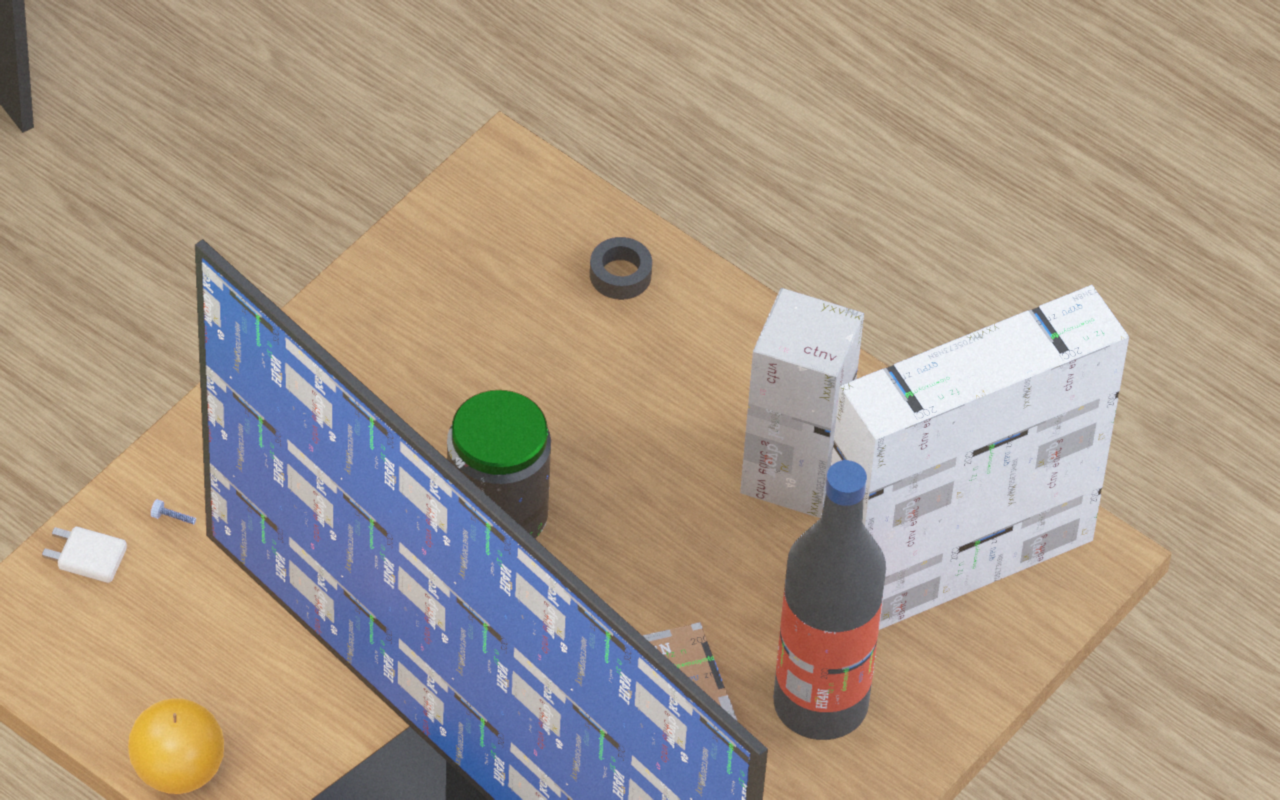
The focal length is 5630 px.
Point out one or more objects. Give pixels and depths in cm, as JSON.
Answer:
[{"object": "plug", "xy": [88, 553], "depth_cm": 448.9}, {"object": "box", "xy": [797, 399], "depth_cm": 444.0}]

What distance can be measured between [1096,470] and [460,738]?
58.8cm

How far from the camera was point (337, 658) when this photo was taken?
431.8cm

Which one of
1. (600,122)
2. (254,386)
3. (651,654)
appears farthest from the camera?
(600,122)

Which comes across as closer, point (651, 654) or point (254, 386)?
point (651, 654)

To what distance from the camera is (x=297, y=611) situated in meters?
4.326

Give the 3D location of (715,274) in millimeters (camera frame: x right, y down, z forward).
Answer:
(63, -105, 4699)

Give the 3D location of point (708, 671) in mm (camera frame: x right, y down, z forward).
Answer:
(54, 214, 4428)

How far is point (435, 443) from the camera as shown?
4.583 m

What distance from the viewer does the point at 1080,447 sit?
4.425m

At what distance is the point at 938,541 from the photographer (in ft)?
14.529

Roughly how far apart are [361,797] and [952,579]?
50.8cm

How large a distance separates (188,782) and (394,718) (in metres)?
0.183

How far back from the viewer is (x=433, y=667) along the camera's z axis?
4.185 meters

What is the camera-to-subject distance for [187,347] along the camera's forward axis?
575.7 centimetres

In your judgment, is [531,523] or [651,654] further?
[531,523]

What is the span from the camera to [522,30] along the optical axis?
237.37 inches

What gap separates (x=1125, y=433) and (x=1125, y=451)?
0.90 inches
